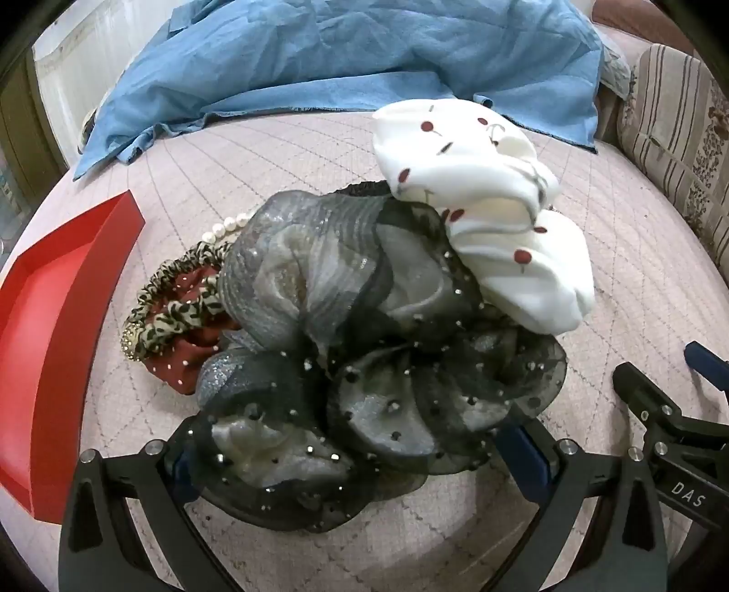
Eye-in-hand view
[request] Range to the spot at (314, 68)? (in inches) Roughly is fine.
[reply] 12 inches
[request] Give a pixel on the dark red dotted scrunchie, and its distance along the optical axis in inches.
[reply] (182, 364), 3 inches
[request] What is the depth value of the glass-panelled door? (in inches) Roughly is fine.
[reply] can't see any glass-panelled door
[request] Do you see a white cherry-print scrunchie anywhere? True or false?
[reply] true
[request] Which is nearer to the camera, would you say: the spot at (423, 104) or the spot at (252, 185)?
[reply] the spot at (423, 104)
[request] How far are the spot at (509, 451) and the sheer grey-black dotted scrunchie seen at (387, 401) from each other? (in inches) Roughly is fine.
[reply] 2 inches
